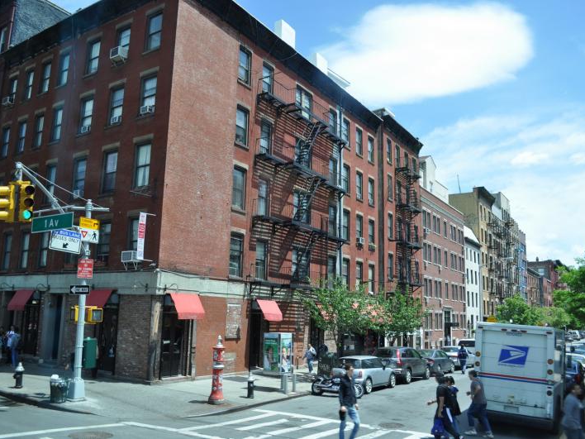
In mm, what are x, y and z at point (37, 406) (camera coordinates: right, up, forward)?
(-8049, -5898, 16215)

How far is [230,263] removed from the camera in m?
26.4

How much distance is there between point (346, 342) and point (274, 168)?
1321 cm

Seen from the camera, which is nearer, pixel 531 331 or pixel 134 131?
pixel 531 331

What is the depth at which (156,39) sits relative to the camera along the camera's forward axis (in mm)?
25083

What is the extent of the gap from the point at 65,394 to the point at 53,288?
11.7 m

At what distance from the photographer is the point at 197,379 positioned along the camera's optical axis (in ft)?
76.3

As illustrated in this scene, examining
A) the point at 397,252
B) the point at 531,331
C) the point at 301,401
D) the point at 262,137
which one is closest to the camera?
the point at 531,331

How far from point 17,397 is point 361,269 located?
1008 inches

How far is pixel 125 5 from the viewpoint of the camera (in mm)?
26430

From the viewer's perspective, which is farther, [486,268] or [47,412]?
[486,268]

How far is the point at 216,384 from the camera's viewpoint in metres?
17.7

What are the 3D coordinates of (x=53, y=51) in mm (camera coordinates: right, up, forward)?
(-14069, 9866, 30208)

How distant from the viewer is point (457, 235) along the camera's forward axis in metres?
60.8

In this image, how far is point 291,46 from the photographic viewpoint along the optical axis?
31.0m

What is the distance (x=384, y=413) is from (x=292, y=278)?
45.3 ft

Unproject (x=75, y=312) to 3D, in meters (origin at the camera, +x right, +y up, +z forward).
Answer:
(-7.24, -3.09, 17.16)

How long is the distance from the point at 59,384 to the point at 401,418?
10.9 metres

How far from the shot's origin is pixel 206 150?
25.1m

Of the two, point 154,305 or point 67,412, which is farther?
point 154,305

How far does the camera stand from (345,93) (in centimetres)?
3687

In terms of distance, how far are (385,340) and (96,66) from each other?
2925 centimetres

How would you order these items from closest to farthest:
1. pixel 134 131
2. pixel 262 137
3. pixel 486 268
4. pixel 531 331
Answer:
1. pixel 531 331
2. pixel 134 131
3. pixel 262 137
4. pixel 486 268
